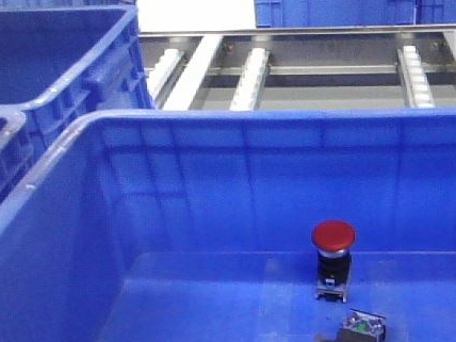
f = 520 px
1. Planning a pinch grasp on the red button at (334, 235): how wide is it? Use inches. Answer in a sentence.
Measured across, the red button at (334, 235) comes to 1.5 inches.
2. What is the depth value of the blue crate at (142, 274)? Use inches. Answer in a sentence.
The depth of the blue crate at (142, 274) is 21.1 inches.
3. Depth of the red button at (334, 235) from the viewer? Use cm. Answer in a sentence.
The distance from the camera to the red button at (334, 235) is 45.9 centimetres.
